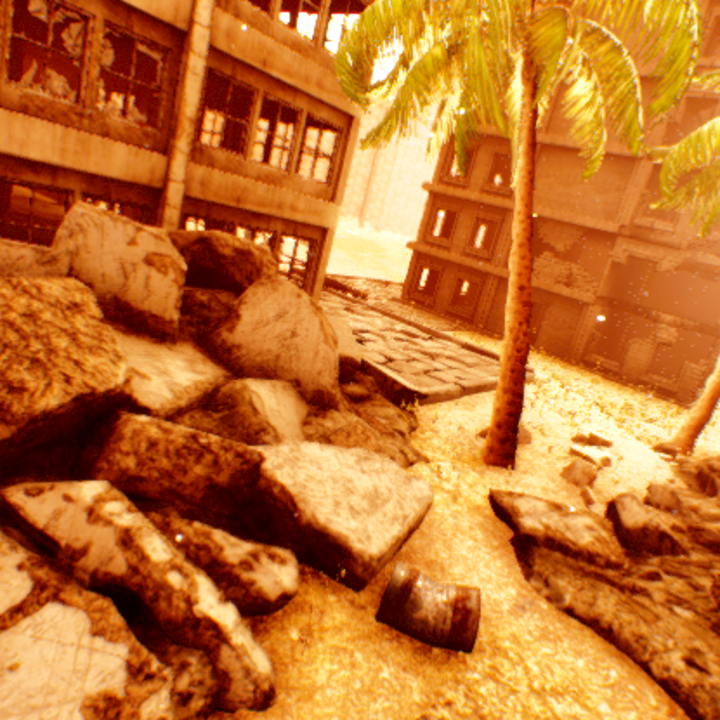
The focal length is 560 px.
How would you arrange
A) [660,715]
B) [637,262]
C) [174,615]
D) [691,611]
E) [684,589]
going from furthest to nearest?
1. [637,262]
2. [684,589]
3. [691,611]
4. [660,715]
5. [174,615]

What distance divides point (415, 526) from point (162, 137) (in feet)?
31.4

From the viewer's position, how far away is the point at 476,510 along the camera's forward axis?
24.3 feet

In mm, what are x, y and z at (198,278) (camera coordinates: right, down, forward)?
(-2655, -1354, 9509)

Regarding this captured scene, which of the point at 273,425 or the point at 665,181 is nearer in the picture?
the point at 273,425

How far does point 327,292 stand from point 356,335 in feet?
21.7

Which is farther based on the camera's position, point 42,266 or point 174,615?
point 42,266

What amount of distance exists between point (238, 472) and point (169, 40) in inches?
368

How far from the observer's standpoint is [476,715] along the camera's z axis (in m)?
4.21

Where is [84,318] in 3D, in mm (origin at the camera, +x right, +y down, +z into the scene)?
(-2638, -397, 5563)

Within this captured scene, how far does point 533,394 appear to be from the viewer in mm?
15679

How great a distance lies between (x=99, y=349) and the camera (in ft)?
18.1

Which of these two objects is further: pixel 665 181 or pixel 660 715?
pixel 665 181

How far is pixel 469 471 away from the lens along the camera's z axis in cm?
890

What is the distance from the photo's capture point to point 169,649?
405 centimetres

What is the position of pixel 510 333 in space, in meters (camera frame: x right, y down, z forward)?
(2.68, -0.45, 9.61)

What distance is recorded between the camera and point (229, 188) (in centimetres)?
1303

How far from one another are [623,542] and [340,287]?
17567 mm

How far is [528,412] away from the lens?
1372cm

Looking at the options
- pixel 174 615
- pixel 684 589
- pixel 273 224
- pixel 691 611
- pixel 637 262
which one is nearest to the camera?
pixel 174 615

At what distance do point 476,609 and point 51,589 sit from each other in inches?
129

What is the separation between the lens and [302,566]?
18.1 feet

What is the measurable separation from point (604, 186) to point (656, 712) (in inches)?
911
